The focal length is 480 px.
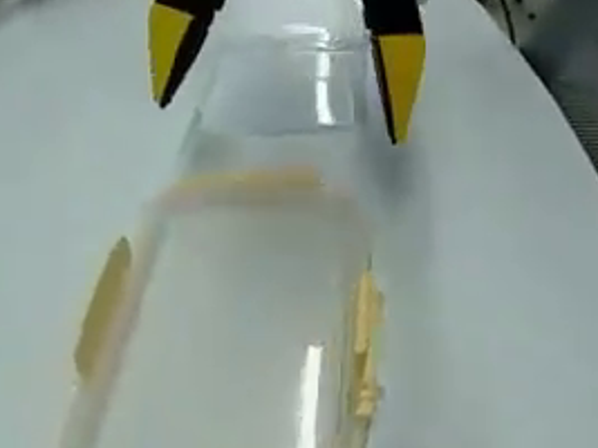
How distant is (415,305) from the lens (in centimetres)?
19.8

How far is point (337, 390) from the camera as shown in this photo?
170mm

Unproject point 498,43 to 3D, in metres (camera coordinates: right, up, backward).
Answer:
(0.195, 0.180, -0.406)

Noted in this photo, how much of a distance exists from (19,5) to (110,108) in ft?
1.70

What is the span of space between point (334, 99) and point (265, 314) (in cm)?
17.7

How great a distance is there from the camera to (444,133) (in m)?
0.29

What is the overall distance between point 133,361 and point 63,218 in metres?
0.11

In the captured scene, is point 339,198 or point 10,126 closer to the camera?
point 339,198

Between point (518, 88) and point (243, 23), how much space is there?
25.0 centimetres

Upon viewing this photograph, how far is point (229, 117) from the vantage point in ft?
0.99

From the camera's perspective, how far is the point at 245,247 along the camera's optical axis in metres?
0.22

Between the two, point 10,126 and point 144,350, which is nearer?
point 144,350

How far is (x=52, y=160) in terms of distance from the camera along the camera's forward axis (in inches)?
11.23

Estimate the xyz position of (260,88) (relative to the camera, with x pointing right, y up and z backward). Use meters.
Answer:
(-0.024, 0.097, -0.329)

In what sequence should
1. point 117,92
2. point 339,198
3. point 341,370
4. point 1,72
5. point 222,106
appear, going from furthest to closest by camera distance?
point 1,72, point 117,92, point 222,106, point 339,198, point 341,370

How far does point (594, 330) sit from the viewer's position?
0.622ft

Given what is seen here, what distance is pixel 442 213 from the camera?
0.780 ft

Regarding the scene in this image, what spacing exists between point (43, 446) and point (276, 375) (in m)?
0.10

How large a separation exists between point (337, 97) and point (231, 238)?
14.5 centimetres

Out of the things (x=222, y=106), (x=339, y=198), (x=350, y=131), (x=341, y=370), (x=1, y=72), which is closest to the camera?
(x=341, y=370)

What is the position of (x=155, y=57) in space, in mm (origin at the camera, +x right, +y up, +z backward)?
(-62, 80, -206)

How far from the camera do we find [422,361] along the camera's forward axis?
18.0 centimetres

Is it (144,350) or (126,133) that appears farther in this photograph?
(126,133)
